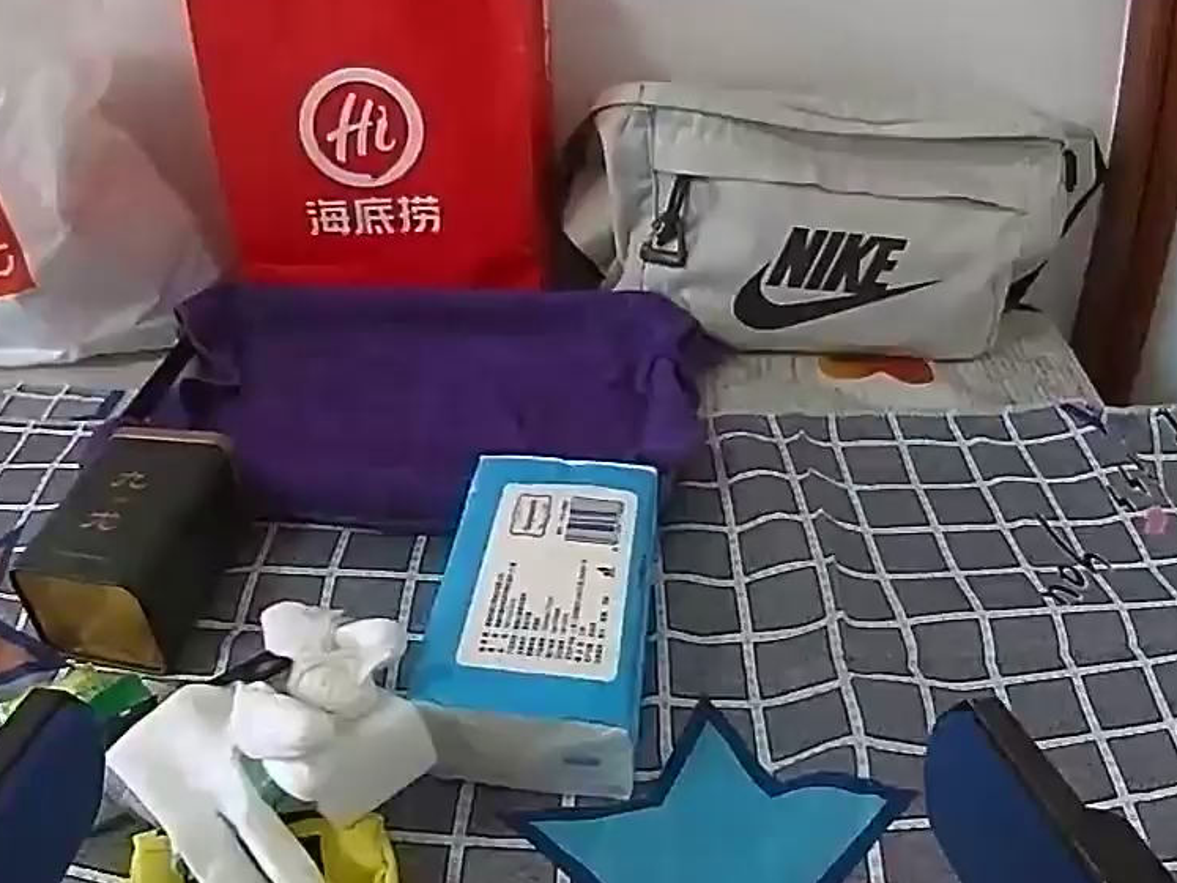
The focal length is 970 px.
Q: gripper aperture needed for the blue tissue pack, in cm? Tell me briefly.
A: Probably around 9.0 centimeters.
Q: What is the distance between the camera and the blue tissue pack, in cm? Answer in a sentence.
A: I'd estimate 37.4 centimeters.
